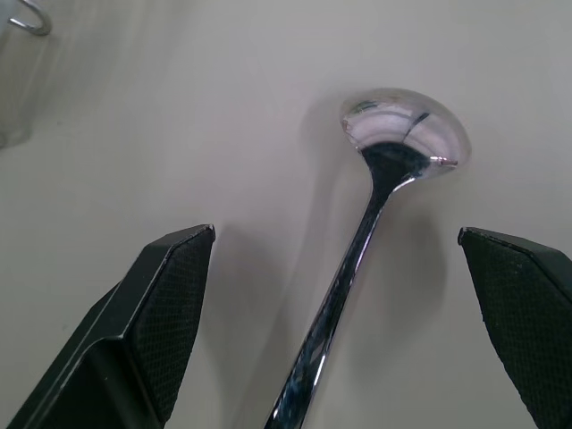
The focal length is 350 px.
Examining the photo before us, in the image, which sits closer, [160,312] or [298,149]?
[160,312]

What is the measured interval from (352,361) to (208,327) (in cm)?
4.0

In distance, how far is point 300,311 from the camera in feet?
0.32

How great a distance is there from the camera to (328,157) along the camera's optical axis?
11.8 cm

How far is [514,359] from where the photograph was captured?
76mm

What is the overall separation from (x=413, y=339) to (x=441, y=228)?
3.5cm

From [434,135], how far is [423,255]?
38mm

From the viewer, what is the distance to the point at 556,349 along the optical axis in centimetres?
6.4

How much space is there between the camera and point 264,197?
4.42 inches

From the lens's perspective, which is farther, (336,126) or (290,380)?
(336,126)

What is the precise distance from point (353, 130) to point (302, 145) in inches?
0.69

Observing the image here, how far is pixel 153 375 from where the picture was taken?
0.206 ft

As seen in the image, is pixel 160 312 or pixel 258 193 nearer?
pixel 160 312

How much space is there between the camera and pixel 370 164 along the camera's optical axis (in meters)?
0.11

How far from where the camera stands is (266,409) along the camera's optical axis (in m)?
0.09

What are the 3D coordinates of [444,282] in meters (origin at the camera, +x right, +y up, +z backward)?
(0.047, -0.020, -0.102)

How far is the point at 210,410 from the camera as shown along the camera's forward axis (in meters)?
0.09

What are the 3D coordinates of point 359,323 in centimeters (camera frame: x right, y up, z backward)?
(2.2, -3.0, -9.7)

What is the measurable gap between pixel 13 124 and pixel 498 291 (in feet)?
0.51

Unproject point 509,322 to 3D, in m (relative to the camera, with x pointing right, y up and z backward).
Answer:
(0.051, -0.024, -0.077)
